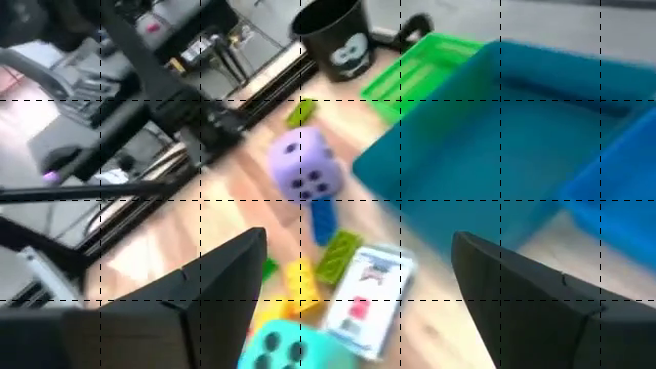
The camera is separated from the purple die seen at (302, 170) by 42.7 centimeters.
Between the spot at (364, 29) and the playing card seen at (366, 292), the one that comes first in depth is the playing card seen at (366, 292).
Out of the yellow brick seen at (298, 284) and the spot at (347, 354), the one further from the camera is the yellow brick seen at (298, 284).
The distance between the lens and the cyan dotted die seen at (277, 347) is 28.6 centimeters.
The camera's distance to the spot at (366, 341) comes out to 31.7 centimeters.
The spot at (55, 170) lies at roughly 86.1 centimeters from the camera.
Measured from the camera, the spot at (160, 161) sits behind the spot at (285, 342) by 49.2 centimeters.
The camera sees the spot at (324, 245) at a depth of 42.0 centimeters.
